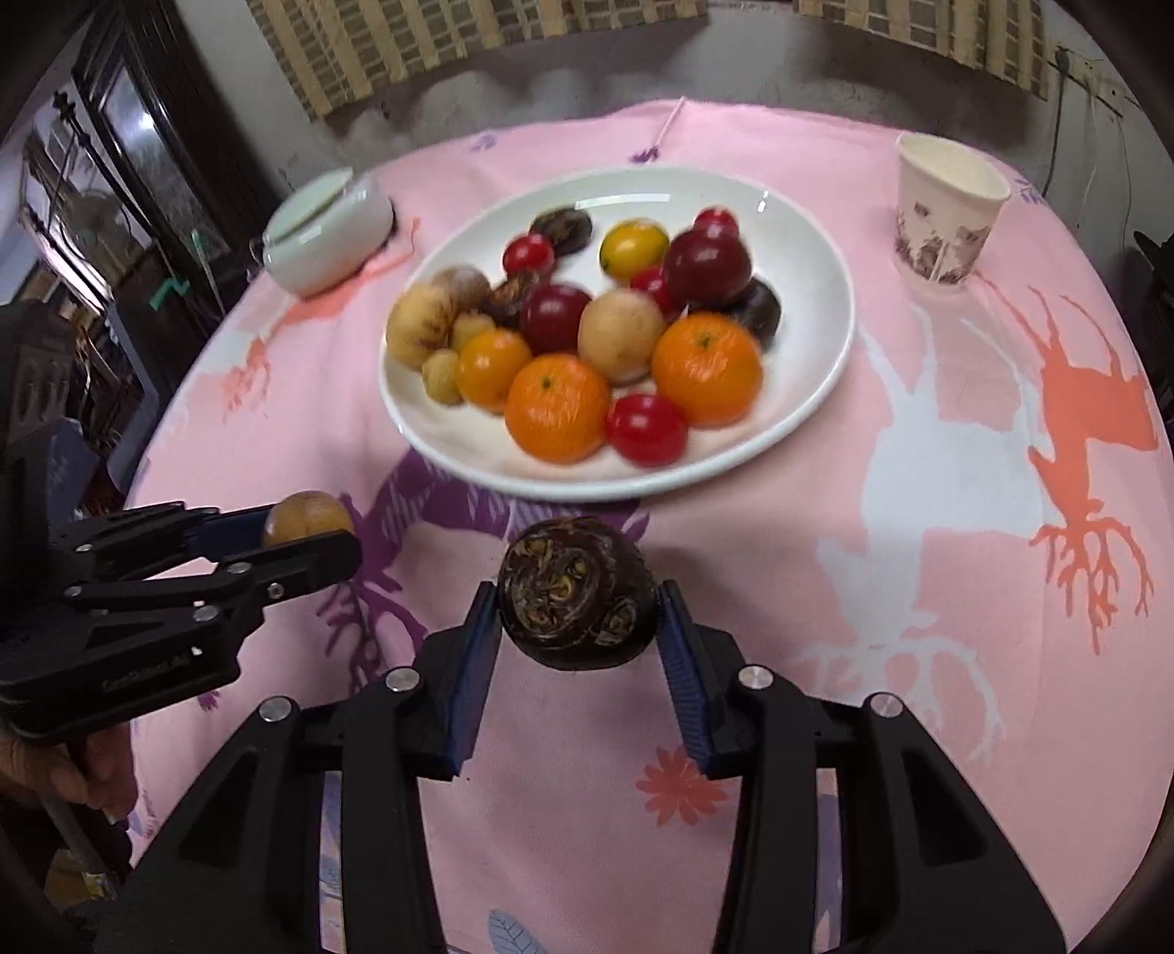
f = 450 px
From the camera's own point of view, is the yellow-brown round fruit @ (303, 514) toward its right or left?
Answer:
left
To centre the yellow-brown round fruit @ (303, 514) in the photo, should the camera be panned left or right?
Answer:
left
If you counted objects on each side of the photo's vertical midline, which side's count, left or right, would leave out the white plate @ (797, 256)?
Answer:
left
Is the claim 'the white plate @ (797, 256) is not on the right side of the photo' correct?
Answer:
no
